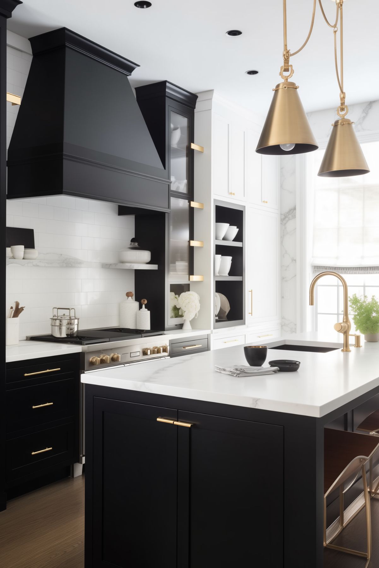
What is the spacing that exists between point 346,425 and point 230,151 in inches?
125

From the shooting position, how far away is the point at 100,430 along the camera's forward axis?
2.08m

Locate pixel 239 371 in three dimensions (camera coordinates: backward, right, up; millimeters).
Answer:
(-2096, 205, -353)

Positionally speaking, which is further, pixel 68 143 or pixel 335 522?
pixel 68 143

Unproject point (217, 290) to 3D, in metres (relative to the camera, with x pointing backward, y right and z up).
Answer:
(-5.56, 0.31, -0.07)

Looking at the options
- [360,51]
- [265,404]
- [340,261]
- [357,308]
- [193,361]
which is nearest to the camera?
[265,404]

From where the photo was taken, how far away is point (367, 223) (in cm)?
548

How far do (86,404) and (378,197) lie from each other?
14.1 ft

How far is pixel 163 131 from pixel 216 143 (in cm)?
61

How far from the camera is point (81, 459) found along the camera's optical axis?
11.8 feet

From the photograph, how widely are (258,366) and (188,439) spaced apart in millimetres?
530

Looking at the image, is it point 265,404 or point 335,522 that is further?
point 335,522

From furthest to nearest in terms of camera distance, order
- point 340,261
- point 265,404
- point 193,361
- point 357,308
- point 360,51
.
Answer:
point 340,261, point 360,51, point 357,308, point 193,361, point 265,404

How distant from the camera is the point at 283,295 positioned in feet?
20.1

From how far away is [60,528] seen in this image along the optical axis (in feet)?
9.26

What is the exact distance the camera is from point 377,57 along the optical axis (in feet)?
14.1

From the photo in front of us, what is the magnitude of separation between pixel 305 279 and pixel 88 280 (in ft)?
8.69

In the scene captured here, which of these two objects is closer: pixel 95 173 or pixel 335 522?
pixel 335 522

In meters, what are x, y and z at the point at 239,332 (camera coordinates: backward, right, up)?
(-5.31, 0.51, -0.50)

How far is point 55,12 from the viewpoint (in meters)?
3.42

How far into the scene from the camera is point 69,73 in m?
3.65

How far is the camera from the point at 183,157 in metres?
4.88

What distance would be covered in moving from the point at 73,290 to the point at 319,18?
8.99 ft
